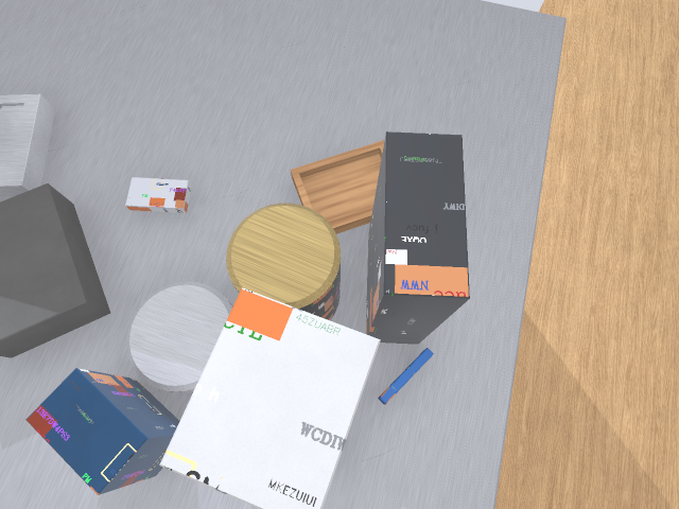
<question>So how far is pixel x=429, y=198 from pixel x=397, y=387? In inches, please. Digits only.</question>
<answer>6.7</answer>
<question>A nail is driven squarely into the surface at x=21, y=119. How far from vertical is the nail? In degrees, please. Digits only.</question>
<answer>0</answer>
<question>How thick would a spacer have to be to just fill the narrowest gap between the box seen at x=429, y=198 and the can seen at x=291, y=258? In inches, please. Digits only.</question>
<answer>0.9</answer>
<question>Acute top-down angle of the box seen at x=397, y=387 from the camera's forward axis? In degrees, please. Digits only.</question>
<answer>45</answer>
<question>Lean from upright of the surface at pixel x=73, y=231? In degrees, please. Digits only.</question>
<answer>0</answer>
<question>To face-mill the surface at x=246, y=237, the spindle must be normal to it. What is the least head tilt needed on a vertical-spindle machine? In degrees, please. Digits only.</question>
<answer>0</answer>
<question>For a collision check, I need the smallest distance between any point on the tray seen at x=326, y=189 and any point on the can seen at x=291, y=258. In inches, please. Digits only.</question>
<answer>0.6</answer>
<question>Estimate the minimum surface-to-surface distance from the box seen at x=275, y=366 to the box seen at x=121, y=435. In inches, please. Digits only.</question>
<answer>1.6</answer>
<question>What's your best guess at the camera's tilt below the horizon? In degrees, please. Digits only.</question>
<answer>71</answer>
